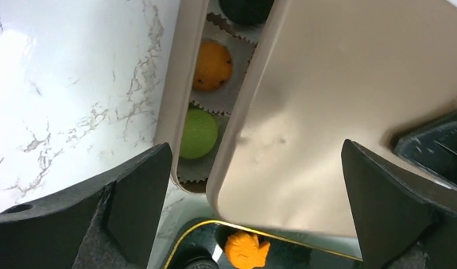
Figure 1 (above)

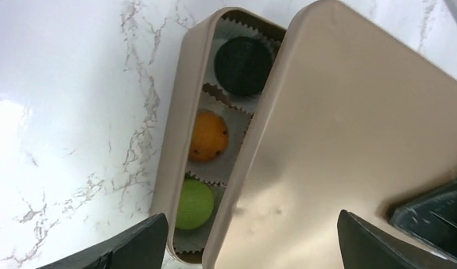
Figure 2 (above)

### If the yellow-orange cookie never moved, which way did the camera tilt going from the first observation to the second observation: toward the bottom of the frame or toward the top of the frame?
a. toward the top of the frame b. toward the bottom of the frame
a

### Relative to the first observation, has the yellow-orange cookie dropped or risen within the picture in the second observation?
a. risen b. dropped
b

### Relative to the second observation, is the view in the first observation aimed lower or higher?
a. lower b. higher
a

